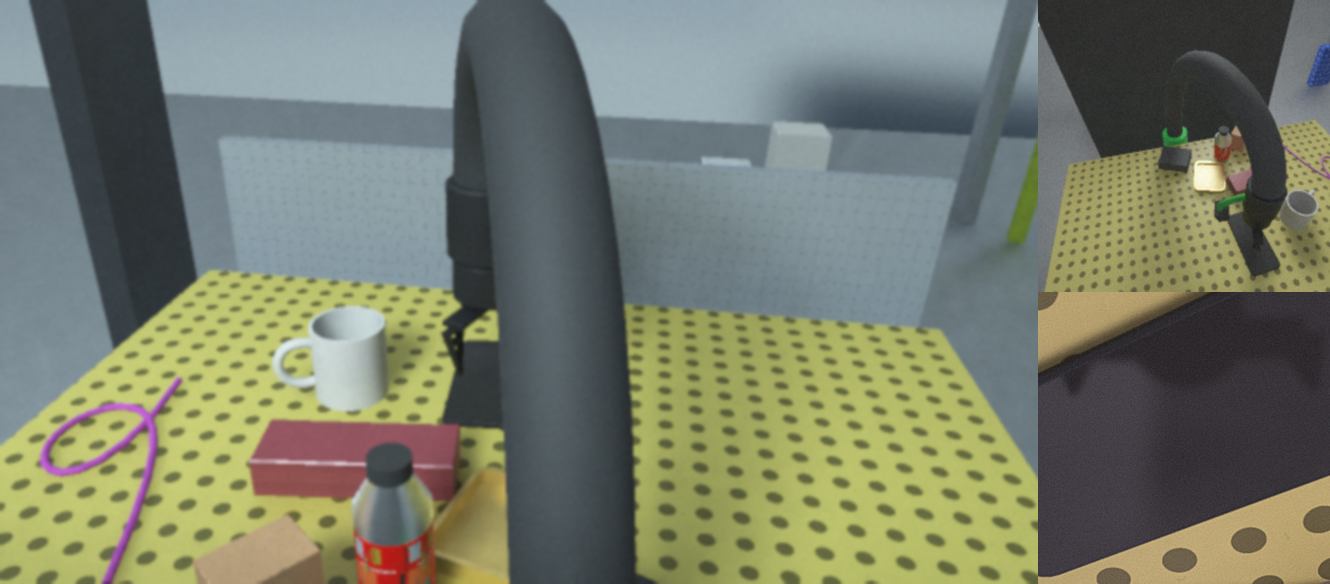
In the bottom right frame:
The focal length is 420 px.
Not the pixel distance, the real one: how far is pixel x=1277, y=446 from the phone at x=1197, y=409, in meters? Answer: approx 0.030 m
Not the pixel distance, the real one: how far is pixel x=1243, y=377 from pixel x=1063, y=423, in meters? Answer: approx 0.057 m
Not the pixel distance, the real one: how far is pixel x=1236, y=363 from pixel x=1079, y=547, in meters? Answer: approx 0.091 m
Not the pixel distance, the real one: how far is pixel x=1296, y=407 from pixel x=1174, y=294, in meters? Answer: approx 0.050 m
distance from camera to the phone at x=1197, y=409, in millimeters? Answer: Roughly 128 mm from the viewpoint.
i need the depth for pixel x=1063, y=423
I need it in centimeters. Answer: I'd say 12.9 cm.
